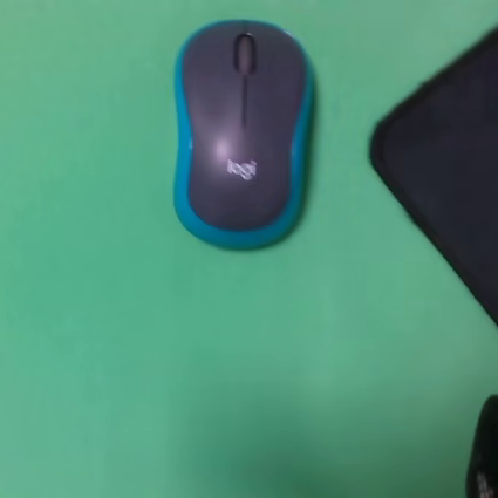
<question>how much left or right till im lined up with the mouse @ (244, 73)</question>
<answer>Right: 38 millimeters</answer>
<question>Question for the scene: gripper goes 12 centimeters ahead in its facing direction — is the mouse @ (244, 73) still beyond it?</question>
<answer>Yes</answer>
